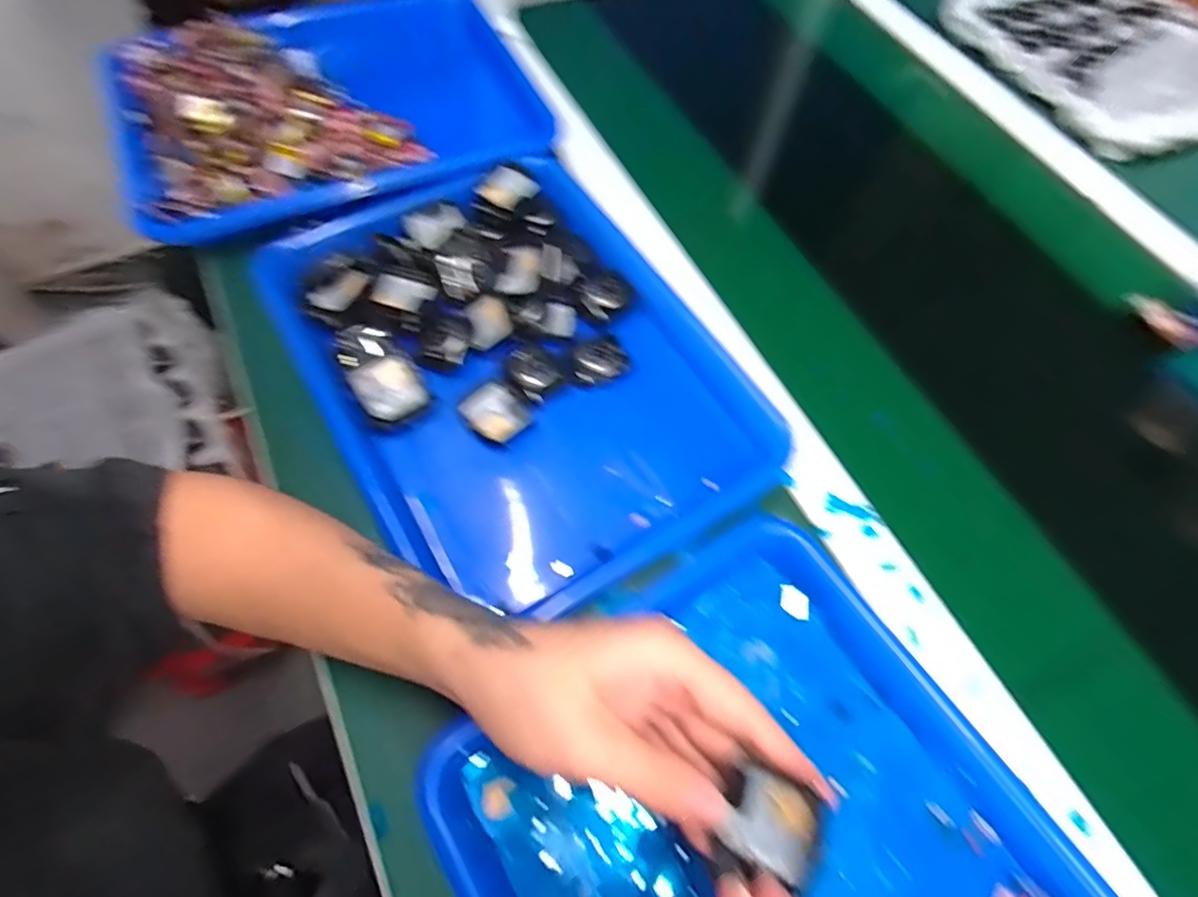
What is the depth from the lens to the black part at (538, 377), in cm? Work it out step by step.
Edge pixels: (513, 350), (551, 393)
Physical span parallel to the image plane ≈ 4.0 cm
Span in the image = √((551 - 513)² + (393 - 350)²) = 57 px
Focal length ≈ 590 px
Distance from the camera = focal length · physical span / span in the image = 590 · 4.0 / 57 = 41.4 cm
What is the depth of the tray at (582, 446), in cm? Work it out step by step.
Edge pixels: (411, 193), (641, 569)
Physical span parallel to the image plane ≈ 30.7 cm
Span in the image = √((641 - 411)² + (569 - 193)²) = 441 px
Distance from the camera = focal length · physical span / span in the image = 590 · 30.7 / 441 = 41.1 cm
